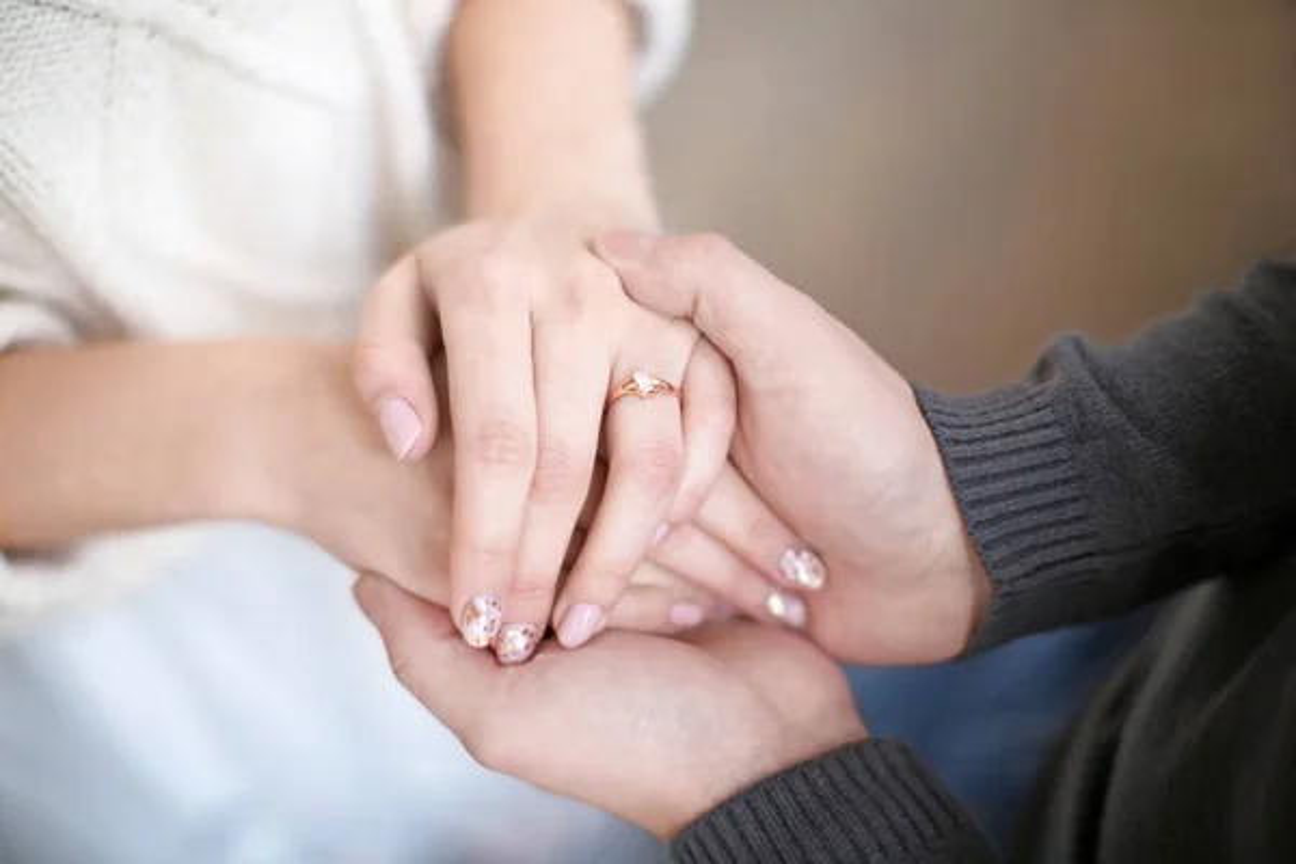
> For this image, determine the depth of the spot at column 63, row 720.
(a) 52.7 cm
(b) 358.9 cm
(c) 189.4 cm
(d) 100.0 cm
(a)
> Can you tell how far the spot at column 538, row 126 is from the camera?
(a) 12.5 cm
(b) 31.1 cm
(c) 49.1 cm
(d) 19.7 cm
(c)
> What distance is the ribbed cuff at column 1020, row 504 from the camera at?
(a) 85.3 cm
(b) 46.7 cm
(b)
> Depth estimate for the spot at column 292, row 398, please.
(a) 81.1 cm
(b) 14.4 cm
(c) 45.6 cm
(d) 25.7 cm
(c)
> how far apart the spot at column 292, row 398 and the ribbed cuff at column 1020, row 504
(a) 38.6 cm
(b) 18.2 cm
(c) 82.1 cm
(b)
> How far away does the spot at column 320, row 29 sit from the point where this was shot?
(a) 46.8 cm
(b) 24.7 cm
(a)
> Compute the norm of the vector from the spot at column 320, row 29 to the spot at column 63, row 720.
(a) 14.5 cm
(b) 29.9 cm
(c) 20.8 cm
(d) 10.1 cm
(c)
